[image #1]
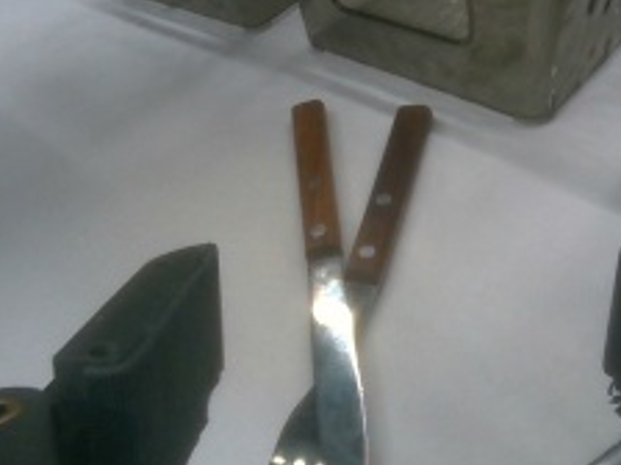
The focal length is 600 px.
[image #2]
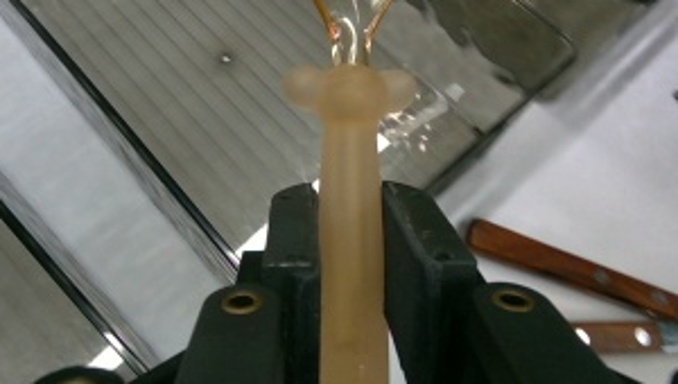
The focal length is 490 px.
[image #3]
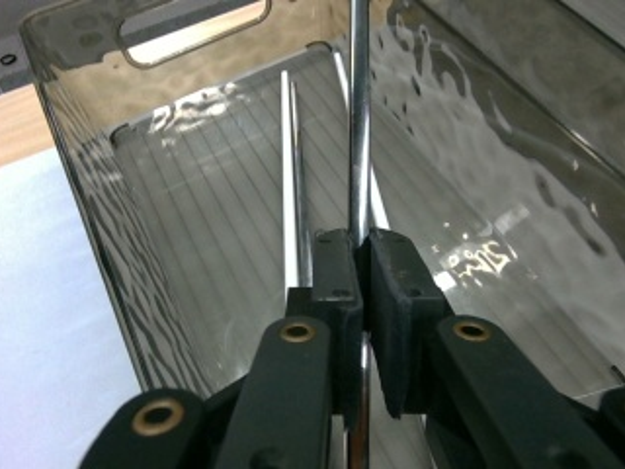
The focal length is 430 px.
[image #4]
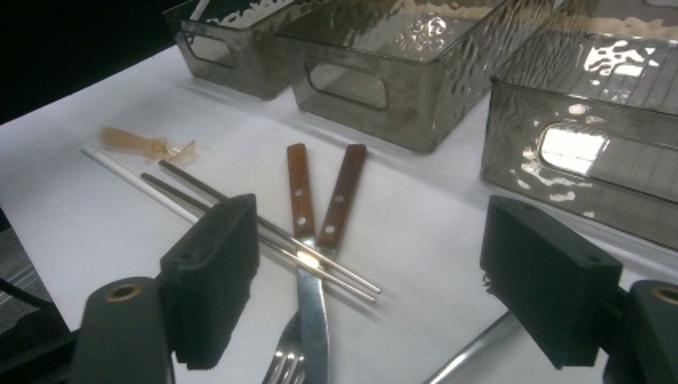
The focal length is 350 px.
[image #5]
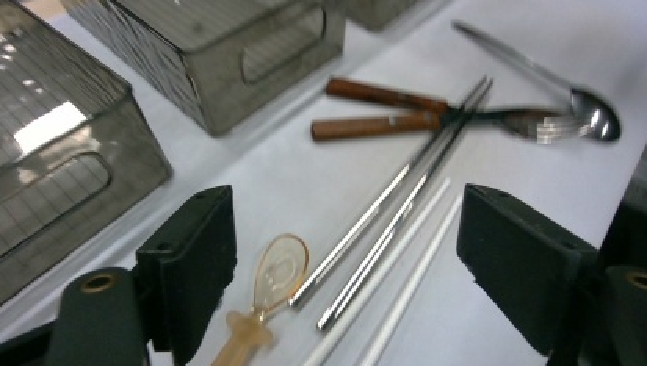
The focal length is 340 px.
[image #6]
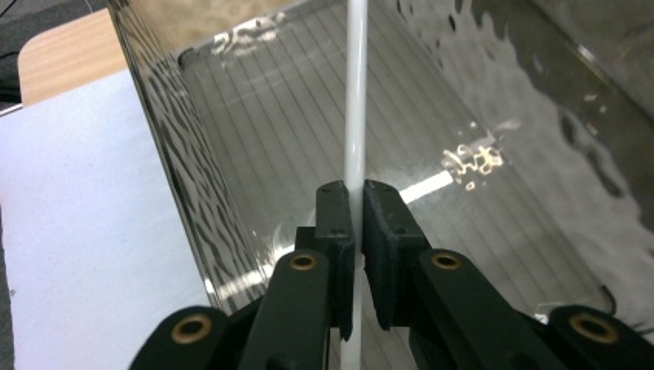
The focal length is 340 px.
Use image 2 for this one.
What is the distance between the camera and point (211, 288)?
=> around 21.1 cm
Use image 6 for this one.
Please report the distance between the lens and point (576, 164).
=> around 14.2 cm
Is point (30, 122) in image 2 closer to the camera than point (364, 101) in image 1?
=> yep
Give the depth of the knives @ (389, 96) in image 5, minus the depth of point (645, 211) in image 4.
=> 9.4 cm
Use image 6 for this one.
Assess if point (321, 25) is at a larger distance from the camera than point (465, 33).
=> yep
